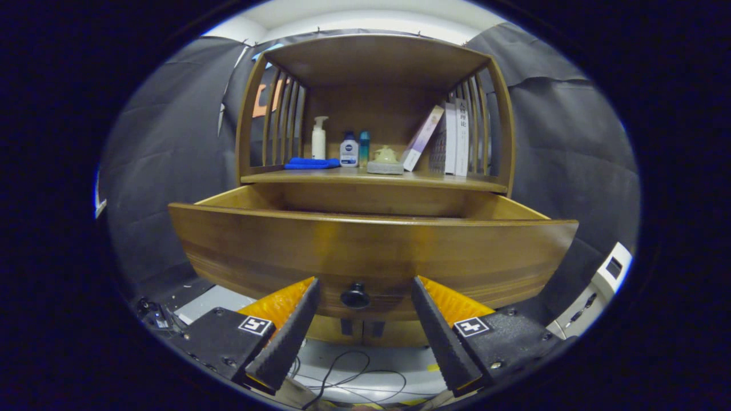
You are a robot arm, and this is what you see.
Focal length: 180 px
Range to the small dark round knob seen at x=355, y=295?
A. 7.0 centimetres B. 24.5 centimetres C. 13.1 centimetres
C.
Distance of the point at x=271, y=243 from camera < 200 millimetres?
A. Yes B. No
A.
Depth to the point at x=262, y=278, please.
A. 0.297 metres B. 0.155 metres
B.
